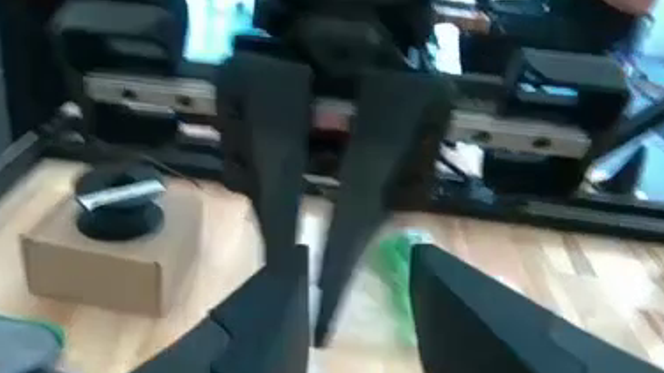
Relative to where the jaws point in the wrist view, the small cardboard box @ (126,276) is 0.158 m down.
Laterally, the small cardboard box @ (126,276) lies away from the gripper tips by 0.148 m left.
Along where the gripper points, the separation between its tips and the small cardboard box @ (126,276) is 0.271 m.
